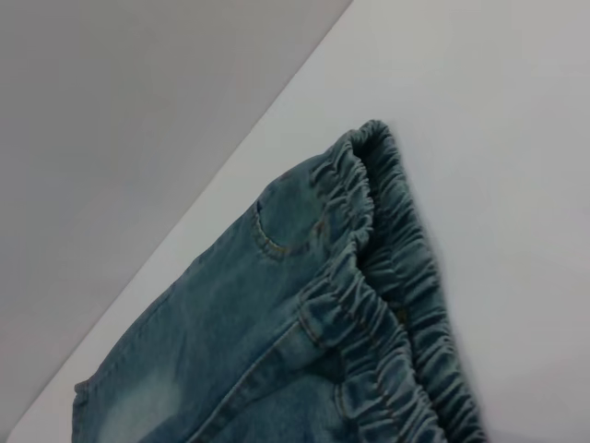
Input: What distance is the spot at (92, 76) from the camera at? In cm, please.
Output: The depth is 46.2 cm.
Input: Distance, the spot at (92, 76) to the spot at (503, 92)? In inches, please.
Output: It's about 13.2 in.
